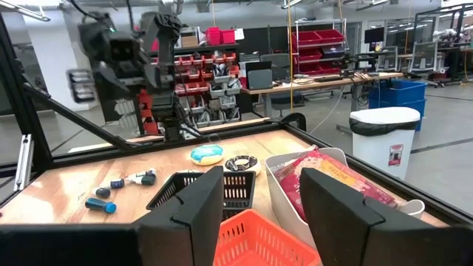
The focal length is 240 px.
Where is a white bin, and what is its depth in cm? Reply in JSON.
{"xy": [381, 125], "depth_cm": 155.0}
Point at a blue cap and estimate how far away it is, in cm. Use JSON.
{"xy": [111, 207], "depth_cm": 41.7}
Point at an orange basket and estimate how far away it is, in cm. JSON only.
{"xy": [255, 244], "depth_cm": 29.7}
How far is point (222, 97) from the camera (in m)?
2.274
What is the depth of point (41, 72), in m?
4.198
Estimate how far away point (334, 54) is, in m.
4.704
